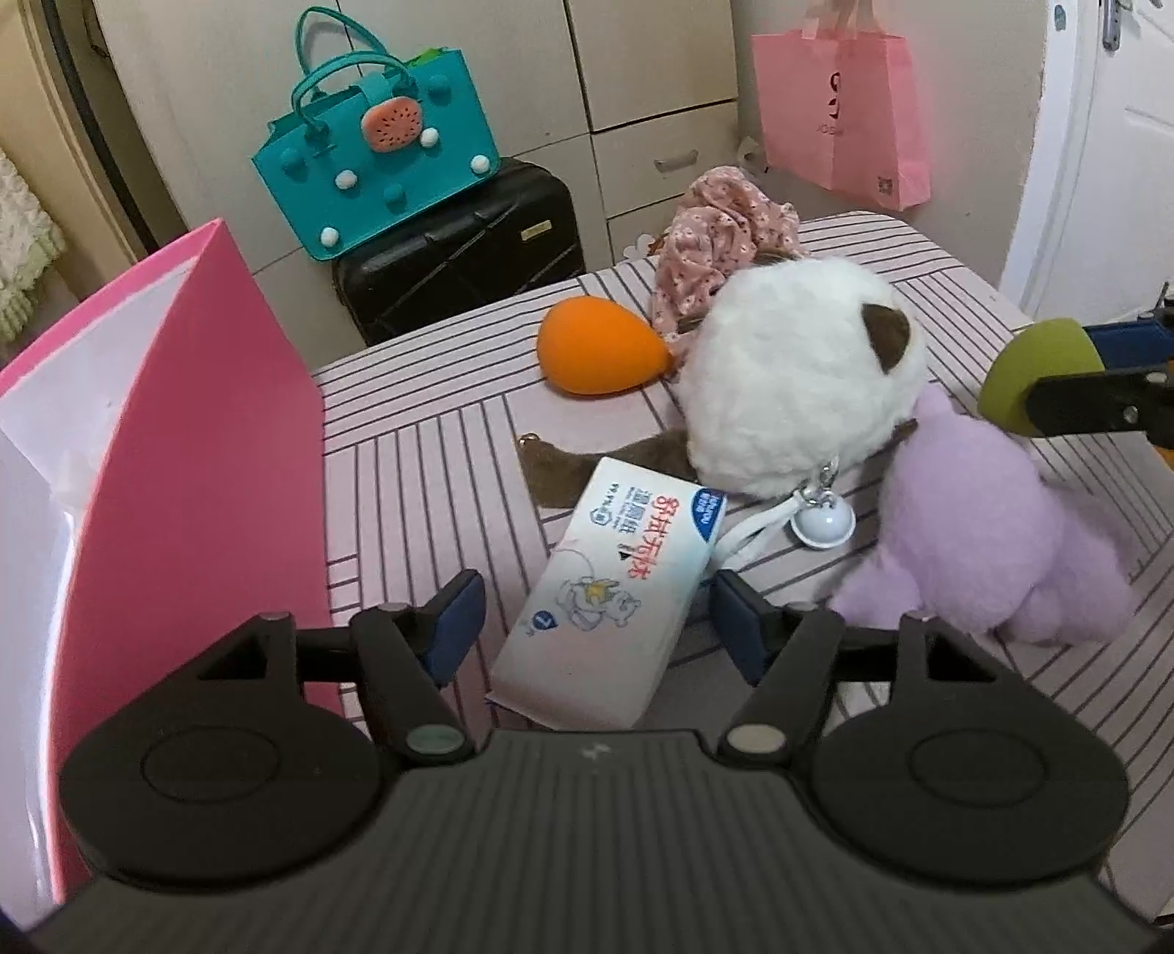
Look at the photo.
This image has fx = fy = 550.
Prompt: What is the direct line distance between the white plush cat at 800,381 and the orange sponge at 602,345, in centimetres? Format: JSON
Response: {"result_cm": 8.8}

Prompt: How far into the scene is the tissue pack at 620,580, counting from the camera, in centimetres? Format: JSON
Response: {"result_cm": 14.8}

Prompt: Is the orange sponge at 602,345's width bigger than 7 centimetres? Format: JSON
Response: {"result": false}

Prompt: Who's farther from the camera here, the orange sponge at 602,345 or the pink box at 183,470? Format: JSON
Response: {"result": "orange sponge"}

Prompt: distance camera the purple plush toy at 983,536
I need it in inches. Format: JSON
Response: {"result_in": 4.9}

